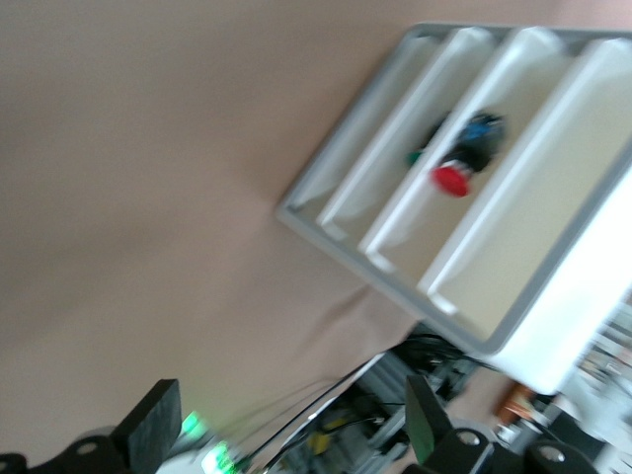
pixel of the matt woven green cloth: not in the image
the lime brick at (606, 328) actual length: not in view
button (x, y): (453, 178)
